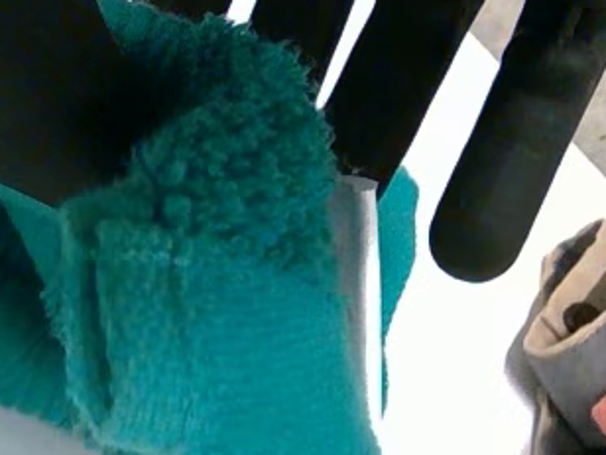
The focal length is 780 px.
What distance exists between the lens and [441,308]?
308mm

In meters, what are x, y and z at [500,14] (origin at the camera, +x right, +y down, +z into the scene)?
(0.154, -0.167, 0.630)

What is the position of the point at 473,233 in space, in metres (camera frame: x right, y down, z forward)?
(0.027, 0.001, 0.126)

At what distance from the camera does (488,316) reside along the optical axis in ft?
1.074

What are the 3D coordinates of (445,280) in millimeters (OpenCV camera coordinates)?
(58, 22, 325)

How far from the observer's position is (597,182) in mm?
591

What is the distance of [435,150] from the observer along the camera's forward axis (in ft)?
1.396

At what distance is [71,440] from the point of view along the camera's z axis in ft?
0.535

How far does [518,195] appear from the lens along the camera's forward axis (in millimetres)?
125

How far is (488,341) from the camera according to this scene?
12.36 inches

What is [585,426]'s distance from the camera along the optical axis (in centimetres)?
28.7

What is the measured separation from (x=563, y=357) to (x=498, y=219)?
181 millimetres

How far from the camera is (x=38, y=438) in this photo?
15.9 centimetres
